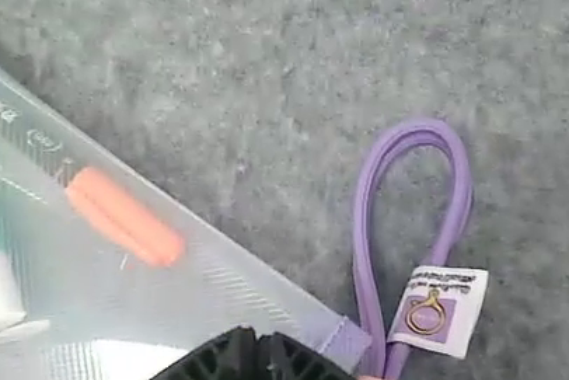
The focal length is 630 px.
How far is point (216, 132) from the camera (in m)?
0.23
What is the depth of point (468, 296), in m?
0.18
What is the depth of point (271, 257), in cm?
21.5
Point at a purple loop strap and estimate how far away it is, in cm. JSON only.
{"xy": [383, 362], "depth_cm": 19.2}
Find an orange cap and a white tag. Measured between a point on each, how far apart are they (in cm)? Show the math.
Orange cap: pixel (105, 205), depth ≈ 20.8 cm
White tag: pixel (439, 307), depth ≈ 18.9 cm
Difference in the image plane ≈ 11.0 cm
Depth difference = 20.8 − 18.9 = 1.9 cm
Total distance = √(difference in the image plane² + depth difference²) = √(11.0² + 1.9²) = 11.2 cm
